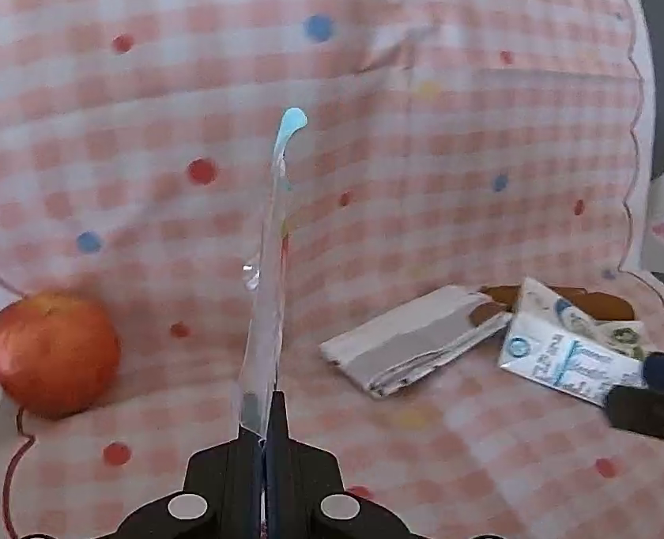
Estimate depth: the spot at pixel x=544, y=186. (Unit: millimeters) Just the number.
374
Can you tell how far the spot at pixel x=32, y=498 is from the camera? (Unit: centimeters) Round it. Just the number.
19
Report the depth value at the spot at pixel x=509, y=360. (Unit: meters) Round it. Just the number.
0.29
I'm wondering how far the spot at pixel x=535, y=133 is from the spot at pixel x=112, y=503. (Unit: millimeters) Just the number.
371
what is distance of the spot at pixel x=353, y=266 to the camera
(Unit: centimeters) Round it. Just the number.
34
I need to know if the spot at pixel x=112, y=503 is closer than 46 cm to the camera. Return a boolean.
True
